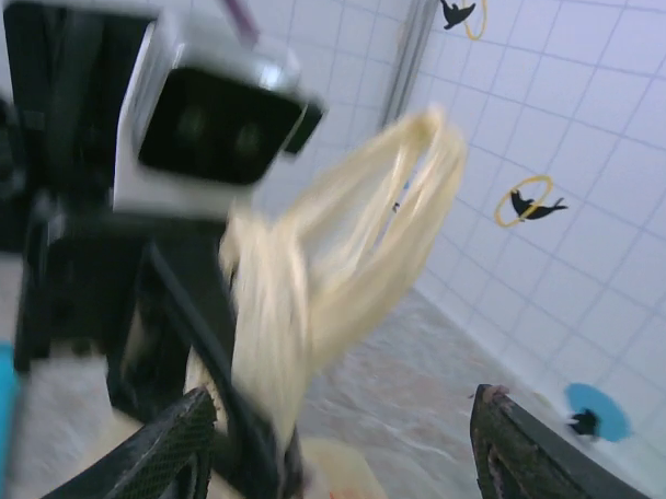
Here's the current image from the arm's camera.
What distance is pixel 67,212 from the camera at?
12.6 centimetres
Is the distance from the camera to pixel 229,477 smaller than the distance from the camera to pixel 369,360? Yes or no?
yes
Pixel 619,104: how much farther than pixel 473,440?
45.5 centimetres
what is distance of pixel 265,24 to the camera
67.6 centimetres
